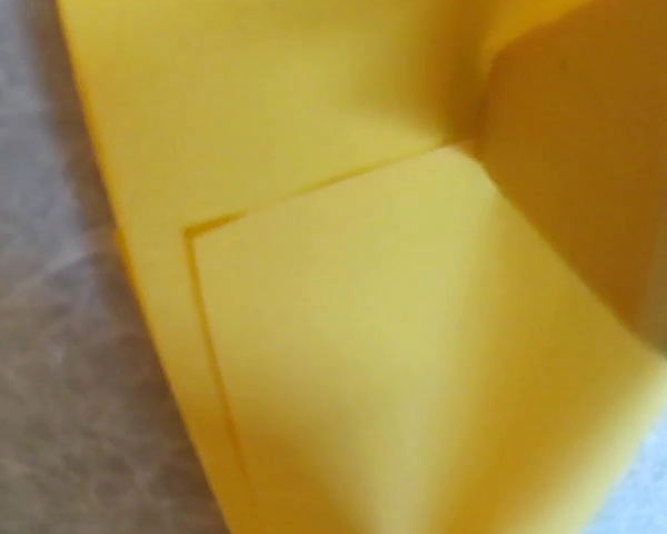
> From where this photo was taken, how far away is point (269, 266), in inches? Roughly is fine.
3 in
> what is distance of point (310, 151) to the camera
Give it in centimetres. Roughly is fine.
8 cm
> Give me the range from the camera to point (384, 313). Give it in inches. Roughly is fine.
3 in
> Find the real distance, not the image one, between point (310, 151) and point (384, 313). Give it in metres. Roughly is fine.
0.02 m
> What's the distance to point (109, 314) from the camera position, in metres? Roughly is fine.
0.07 m
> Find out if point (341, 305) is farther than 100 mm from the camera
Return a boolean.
false
